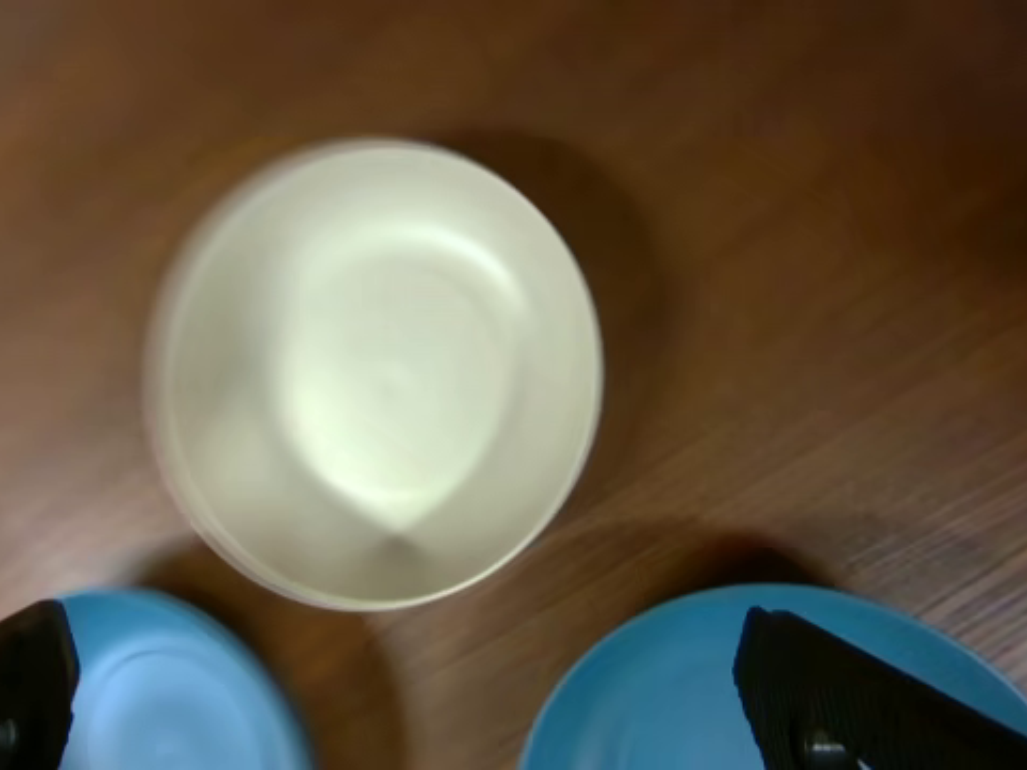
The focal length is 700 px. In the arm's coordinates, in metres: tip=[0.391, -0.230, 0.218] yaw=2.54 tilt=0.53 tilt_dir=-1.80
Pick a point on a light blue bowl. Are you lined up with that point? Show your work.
Light blue bowl: pixel (640, 709)
Where the gripper would land: (527, 492)
Gap right in the image ≈ 0.048 m
Gap up in the image ≈ -0.094 m
Image right, in the arm's axes = (cos(yaw), sin(yaw)) = (cos(2.54), sin(2.54)) = (-0.824, 0.566)
Image up, in the arm's axes = (-sin(yaw), cos(yaw)) = (-0.566, -0.824)
Move = gap right × image right + gap up × image up = 0.048 × (-0.824, 0.566) + (-0.094) × (-0.566, -0.824) = (0.014, 0.105) m
New position = tip + move = (0.391, -0.230) + (0.014, 0.105) = (0.405, -0.125) m
Distance to move = √(0.014² + 0.105²) = 0.106 m
Lined up (within 0.02 m)? 0.106 ≥ 0.02, so no
